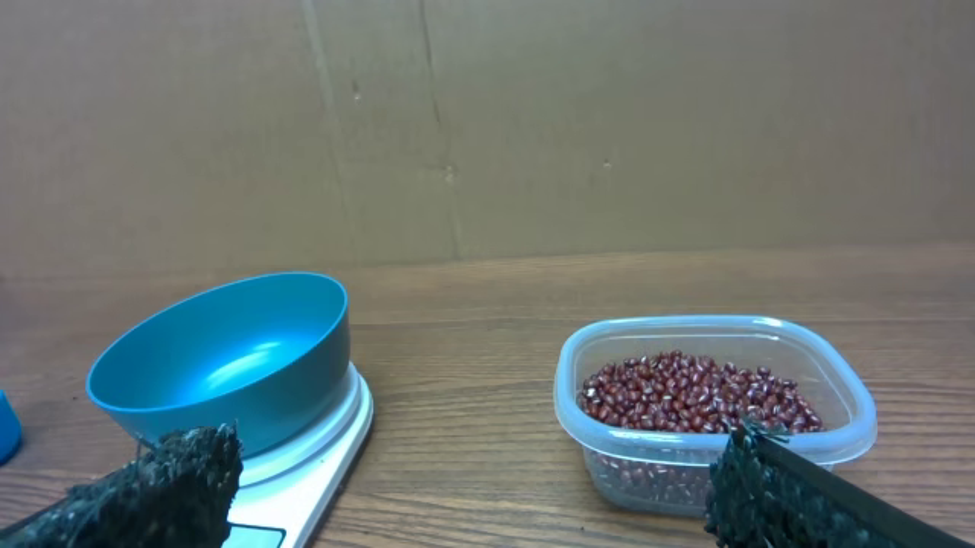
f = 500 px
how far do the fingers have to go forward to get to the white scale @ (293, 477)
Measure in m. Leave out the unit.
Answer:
0.159
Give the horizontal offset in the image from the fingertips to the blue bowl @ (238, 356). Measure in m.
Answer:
left by 0.206
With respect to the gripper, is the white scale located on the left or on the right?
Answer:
left
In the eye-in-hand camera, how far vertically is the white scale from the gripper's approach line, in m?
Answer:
down by 0.180
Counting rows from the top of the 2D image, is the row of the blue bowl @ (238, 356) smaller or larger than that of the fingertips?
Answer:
smaller
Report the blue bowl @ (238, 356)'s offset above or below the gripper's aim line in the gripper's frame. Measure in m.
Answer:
down by 0.163
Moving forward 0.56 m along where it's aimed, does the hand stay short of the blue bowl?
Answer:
nope
